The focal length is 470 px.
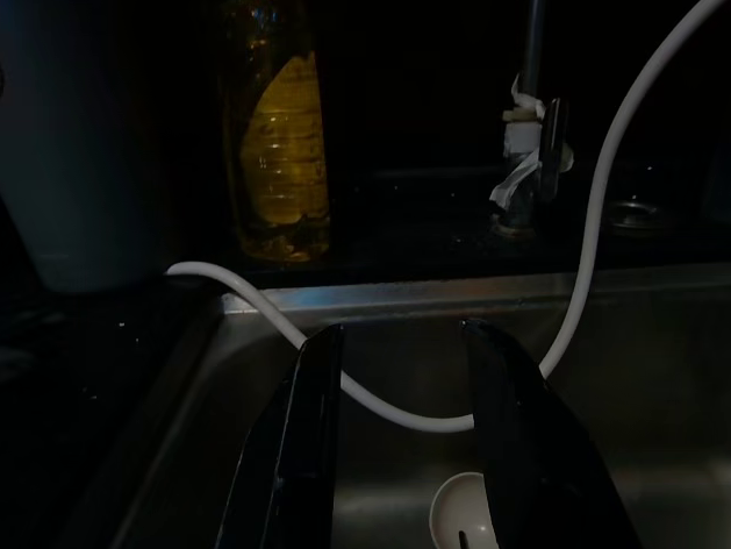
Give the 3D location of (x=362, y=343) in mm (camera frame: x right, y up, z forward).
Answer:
(-3, -54, 373)

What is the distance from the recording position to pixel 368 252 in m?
0.403

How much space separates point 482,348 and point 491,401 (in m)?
0.012

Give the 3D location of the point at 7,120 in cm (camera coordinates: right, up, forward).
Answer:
(-22.5, 9.7, 29.3)

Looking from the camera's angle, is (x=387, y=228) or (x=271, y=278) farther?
(x=387, y=228)

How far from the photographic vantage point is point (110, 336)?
29.4 cm

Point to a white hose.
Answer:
(588, 262)

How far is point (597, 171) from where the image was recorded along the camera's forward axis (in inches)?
13.47

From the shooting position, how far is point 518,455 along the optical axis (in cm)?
7.3

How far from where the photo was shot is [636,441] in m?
0.411

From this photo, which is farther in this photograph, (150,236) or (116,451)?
(150,236)

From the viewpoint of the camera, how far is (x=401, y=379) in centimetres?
38.4

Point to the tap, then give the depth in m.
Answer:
(529, 133), 0.367 m

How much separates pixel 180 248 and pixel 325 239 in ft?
0.393

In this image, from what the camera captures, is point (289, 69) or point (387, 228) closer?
point (289, 69)

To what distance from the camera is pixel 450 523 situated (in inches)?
14.76

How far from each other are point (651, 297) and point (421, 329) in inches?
7.28

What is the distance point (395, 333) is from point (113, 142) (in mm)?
245

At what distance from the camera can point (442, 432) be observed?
358 millimetres
